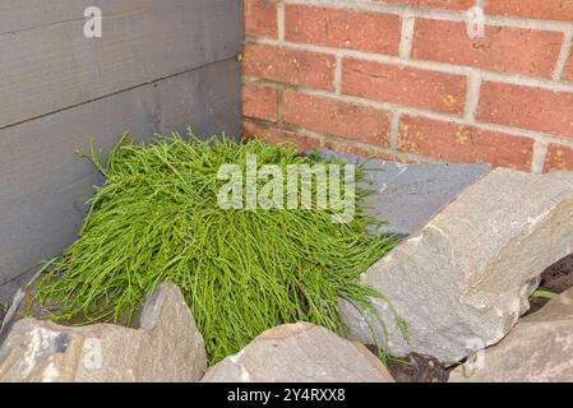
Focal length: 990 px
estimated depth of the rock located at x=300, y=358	1.12 metres
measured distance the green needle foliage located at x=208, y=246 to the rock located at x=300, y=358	0.21 metres
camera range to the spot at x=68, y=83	1.34 metres
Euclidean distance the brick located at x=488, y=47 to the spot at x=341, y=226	0.34 metres
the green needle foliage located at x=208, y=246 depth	1.25 metres
